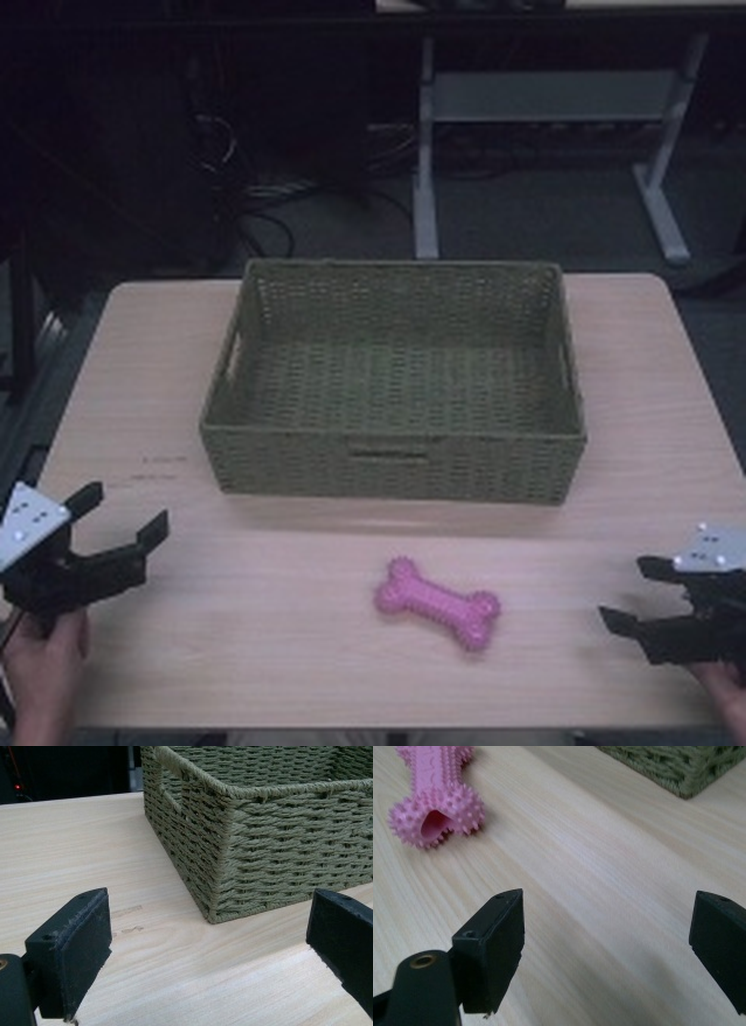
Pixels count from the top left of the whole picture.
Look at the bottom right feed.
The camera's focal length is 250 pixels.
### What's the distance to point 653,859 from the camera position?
~15.1 centimetres

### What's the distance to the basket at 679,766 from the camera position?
~15.7 centimetres

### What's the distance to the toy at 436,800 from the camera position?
~16.7 centimetres

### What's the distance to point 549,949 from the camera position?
~13.5 centimetres

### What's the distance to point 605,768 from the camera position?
~19.9 centimetres

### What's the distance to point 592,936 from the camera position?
~13.4 centimetres

